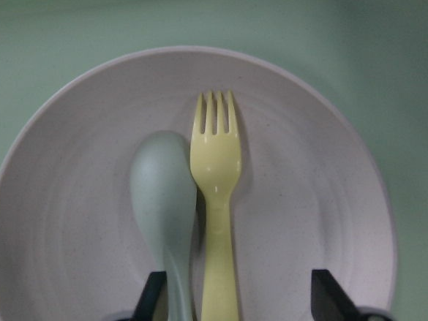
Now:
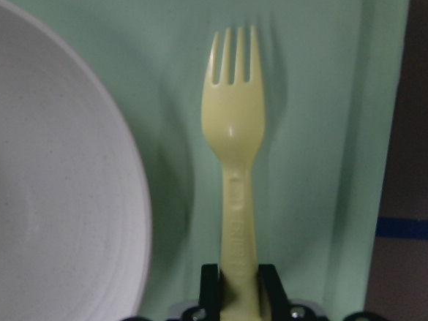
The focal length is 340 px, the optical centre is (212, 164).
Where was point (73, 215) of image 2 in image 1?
[290, 227]
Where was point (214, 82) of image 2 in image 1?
moved
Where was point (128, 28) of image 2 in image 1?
[310, 58]
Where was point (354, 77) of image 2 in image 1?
out of view
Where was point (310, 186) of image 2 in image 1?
out of view
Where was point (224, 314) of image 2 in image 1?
out of view
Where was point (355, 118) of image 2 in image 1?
out of view
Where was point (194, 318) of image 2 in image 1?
on the gripper
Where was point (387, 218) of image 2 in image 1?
out of view
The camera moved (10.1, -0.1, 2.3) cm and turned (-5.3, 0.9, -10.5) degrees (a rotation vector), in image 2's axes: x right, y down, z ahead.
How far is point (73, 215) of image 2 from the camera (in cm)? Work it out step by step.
In image 1: (290, 227)
Lens distortion: small
With the camera's turn undone = (290, 227) rotated by (5.3, -0.9, 10.5) degrees = (274, 207)
Disparity in x = 274 − 73 = 201 px
Pixels from centre = 274 − 212 = 62 px
Depth = (focal length × move right − pixels from centre × move ahead) / disparity = (340 × 10.1 − 62 × 2.3) / 201 = (3434 − 142.6) / 201 = 3291.4 / 201 = 16.4 cm
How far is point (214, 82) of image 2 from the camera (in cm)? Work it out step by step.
In image 1: it moved, so can't triangulate
Depth ≈ 15.4 cm
